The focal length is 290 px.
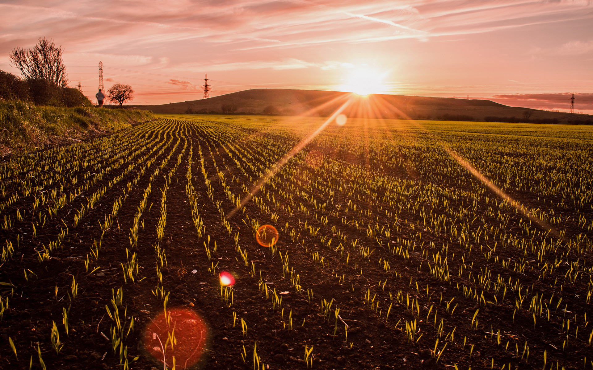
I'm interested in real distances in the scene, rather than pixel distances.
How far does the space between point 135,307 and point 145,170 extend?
6834 mm

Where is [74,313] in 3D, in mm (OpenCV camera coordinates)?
(-1983, 1151, 2627)

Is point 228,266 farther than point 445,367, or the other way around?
point 228,266

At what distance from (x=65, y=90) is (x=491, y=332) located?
134ft

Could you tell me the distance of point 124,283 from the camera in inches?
123

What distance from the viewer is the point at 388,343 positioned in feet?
8.18

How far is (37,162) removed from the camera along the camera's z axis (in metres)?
8.16

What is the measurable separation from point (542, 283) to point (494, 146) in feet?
60.6

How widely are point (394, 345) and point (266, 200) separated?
172 inches

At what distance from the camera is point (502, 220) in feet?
18.7

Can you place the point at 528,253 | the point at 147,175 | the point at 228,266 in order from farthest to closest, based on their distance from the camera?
the point at 147,175 → the point at 528,253 → the point at 228,266

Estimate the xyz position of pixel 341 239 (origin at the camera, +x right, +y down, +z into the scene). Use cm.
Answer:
(71, 86, 459)

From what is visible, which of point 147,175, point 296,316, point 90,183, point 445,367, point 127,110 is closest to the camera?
point 445,367

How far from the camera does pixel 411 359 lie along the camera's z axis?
7.66ft

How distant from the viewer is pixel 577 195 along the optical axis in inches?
295

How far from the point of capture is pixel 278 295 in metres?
3.08

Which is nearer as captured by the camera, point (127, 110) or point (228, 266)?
point (228, 266)

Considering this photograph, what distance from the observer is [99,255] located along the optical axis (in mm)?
3633

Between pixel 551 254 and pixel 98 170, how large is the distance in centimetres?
989

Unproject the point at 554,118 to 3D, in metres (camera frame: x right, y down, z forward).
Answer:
(67.32, -17.42, 76.50)

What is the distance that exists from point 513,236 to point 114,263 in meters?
6.00

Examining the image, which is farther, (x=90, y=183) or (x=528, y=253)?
(x=90, y=183)

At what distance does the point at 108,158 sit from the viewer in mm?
9672
